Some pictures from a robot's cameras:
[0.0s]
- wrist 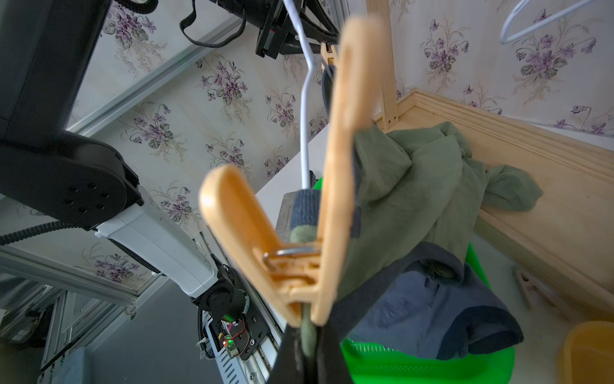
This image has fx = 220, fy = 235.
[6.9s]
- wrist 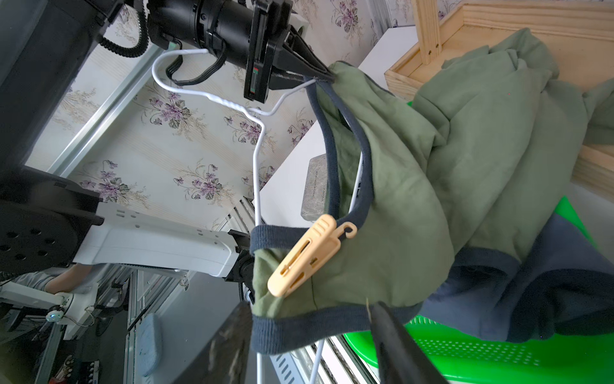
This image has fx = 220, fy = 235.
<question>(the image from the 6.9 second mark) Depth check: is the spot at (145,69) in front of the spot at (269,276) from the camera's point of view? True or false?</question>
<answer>false</answer>
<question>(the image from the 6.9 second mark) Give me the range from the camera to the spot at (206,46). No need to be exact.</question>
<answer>24 centimeters</answer>
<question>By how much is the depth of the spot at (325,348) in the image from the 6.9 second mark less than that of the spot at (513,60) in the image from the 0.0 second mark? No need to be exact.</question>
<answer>12 centimeters</answer>
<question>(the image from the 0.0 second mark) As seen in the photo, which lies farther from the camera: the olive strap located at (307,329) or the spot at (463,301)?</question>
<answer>the spot at (463,301)</answer>
